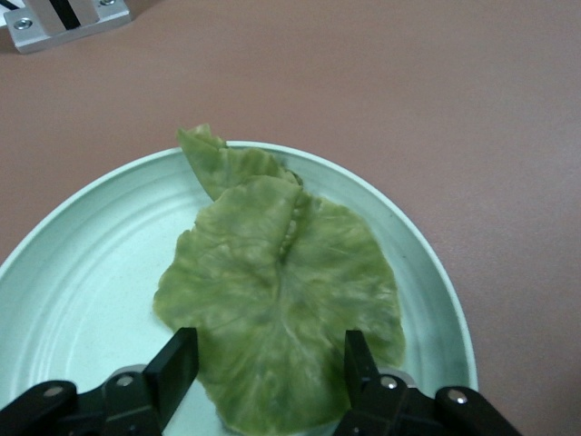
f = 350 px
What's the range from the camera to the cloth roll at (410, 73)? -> not in view
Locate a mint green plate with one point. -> (73, 272)
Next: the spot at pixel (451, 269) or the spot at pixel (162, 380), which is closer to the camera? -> the spot at pixel (162, 380)
